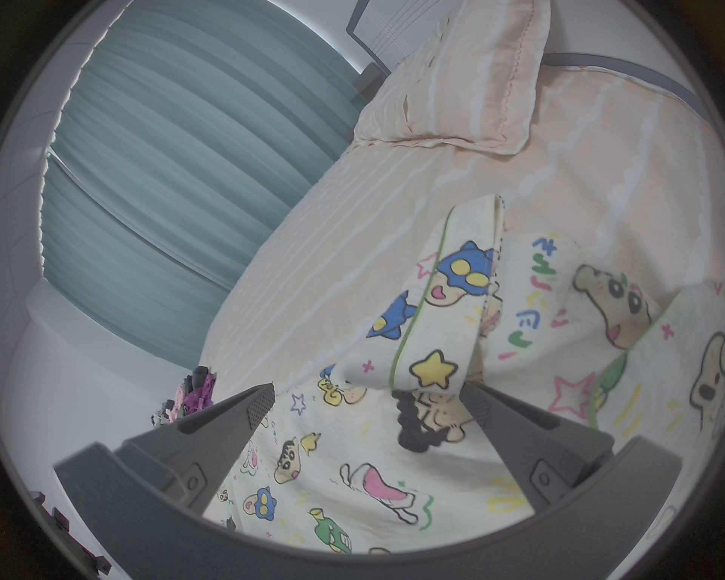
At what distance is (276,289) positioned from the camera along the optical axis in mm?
415

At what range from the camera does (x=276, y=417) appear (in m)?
0.19

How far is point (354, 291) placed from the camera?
211 mm

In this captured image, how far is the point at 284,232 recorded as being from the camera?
71.8 cm

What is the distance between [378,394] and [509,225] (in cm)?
15.1

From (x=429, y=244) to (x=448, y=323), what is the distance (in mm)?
75

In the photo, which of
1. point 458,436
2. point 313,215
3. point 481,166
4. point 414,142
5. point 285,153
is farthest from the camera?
point 285,153

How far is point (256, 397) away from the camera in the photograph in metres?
0.07

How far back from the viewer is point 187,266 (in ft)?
3.81

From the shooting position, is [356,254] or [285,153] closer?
[356,254]

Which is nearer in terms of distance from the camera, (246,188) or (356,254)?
(356,254)

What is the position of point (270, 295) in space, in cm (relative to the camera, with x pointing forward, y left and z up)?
(43.2, 21.4, -1.1)

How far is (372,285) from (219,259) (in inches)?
60.28

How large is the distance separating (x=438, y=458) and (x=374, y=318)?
116 millimetres

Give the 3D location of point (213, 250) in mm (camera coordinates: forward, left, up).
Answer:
(1203, 1092, 292)

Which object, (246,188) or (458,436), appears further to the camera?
(246,188)

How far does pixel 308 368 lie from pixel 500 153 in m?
0.31

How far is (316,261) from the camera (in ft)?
1.07

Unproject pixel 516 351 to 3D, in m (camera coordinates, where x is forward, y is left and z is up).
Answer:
(0.075, -0.073, -0.029)

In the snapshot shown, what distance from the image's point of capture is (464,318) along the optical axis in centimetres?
9.9

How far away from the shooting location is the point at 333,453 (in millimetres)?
120

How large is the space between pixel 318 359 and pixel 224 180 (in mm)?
1364

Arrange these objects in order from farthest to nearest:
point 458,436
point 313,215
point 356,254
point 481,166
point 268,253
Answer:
point 268,253, point 313,215, point 356,254, point 481,166, point 458,436
